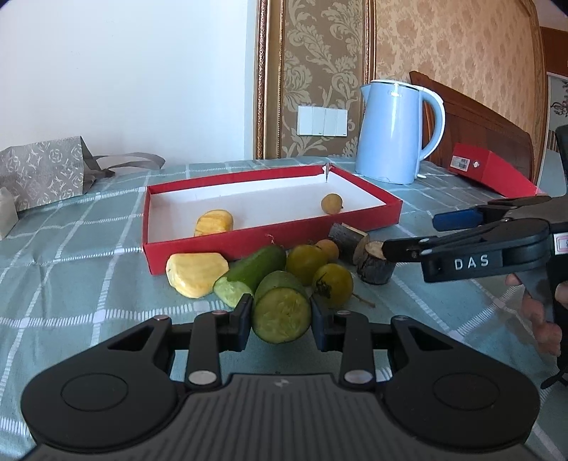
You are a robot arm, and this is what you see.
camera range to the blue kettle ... 0.509 meters
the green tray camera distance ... no green tray in this image
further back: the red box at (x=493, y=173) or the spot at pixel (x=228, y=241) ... the red box at (x=493, y=173)
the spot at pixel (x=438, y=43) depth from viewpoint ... 0.807 meters
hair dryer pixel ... not visible
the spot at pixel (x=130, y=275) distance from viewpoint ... 0.223 meters
